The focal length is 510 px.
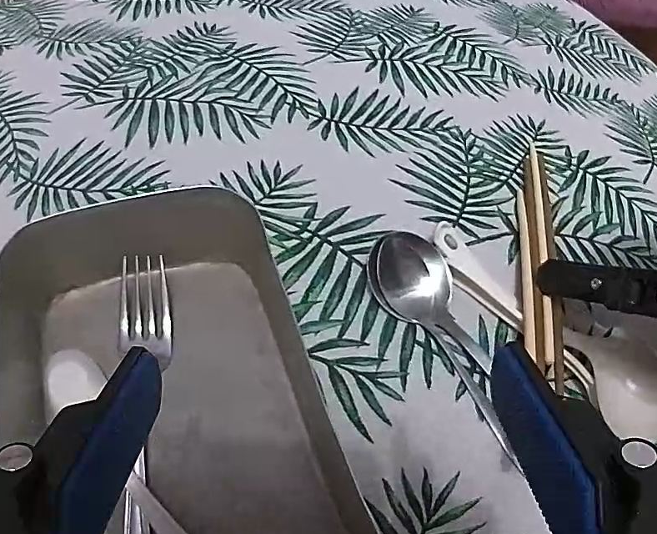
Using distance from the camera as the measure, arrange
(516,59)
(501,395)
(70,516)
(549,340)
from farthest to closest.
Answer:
1. (516,59)
2. (549,340)
3. (501,395)
4. (70,516)

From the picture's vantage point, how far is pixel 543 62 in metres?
0.446

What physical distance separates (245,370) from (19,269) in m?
0.117

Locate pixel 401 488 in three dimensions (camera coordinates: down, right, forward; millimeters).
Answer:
(97, 31, 208)

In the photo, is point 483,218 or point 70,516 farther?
point 483,218

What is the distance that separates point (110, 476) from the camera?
9.1 centimetres

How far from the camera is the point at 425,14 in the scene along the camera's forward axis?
486mm

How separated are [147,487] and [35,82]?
1.149 feet

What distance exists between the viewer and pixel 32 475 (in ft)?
0.244

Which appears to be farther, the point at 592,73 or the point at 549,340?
the point at 592,73

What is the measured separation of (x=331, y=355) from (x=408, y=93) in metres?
0.236

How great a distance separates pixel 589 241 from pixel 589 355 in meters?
0.103

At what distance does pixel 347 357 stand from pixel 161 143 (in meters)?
0.194

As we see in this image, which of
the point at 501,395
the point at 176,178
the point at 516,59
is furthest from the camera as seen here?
the point at 516,59

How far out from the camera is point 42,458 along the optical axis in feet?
0.261

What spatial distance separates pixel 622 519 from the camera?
6.9 cm

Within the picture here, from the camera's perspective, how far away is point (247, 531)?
0.190 m

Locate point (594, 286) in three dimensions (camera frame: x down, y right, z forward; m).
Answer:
(0.012, 0.127, 0.224)

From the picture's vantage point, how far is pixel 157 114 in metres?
0.347

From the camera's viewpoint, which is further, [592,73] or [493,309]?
[592,73]

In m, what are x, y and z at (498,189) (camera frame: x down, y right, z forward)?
(-0.050, 0.114, 0.328)

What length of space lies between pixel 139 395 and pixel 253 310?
5.64 inches

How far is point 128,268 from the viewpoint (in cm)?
25.0
